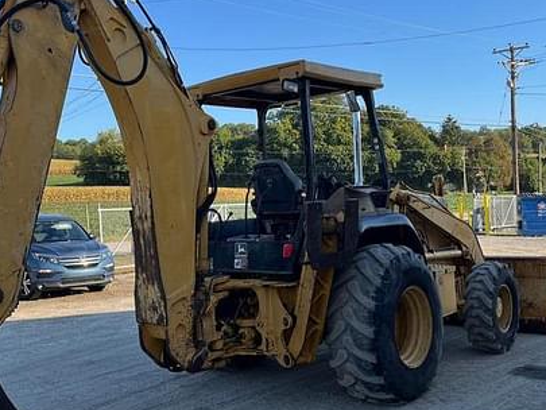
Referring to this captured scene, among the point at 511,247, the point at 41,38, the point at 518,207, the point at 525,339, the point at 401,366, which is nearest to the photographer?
the point at 41,38

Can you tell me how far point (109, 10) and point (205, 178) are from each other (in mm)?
1453

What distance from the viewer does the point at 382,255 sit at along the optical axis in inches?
239

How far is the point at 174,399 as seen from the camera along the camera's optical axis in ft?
20.7

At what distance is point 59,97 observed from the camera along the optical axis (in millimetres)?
4368

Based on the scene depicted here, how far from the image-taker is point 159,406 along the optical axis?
611cm

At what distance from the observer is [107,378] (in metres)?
7.15

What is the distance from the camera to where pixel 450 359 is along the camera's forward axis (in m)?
7.66

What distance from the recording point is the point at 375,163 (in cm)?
715

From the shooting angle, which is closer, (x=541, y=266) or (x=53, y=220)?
(x=541, y=266)

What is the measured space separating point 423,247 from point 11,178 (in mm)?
4615

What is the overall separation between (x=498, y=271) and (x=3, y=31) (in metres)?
5.76

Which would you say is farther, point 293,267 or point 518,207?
point 518,207

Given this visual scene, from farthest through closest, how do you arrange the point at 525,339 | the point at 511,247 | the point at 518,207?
the point at 518,207 > the point at 511,247 > the point at 525,339

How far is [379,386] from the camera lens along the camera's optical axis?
5.76m

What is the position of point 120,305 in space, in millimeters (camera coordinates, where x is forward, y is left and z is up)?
(13078, 2733, -1805)

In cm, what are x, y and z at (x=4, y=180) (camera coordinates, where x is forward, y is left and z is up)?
(409, 153, 14)

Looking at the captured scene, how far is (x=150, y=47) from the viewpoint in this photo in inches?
201

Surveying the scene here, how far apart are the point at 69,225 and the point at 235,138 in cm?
981

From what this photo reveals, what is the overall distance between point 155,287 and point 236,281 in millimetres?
811

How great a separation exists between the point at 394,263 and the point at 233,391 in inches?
72.8

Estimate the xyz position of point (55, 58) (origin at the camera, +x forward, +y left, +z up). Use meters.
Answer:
(4.33, 1.31, 0.88)
